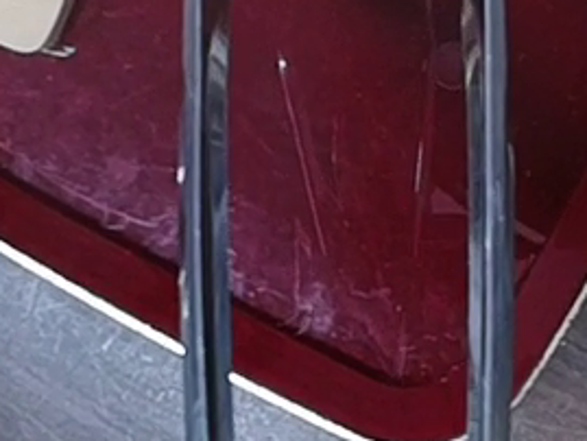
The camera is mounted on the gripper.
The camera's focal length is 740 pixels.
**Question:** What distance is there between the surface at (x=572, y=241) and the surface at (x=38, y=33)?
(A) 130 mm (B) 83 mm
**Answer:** (A)

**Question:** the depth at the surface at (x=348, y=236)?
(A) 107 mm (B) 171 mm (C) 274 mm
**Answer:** (B)

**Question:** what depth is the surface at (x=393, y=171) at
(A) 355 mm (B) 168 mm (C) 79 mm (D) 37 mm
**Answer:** (B)

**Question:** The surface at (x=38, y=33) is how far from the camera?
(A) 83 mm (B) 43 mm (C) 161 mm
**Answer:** (C)

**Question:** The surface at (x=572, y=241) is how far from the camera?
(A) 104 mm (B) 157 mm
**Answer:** (B)

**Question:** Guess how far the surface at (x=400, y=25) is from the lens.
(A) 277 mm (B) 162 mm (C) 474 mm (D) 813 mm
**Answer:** (B)

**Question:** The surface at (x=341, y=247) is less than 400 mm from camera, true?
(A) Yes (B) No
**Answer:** (A)

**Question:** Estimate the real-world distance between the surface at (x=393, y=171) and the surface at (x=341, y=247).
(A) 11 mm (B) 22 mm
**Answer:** (B)

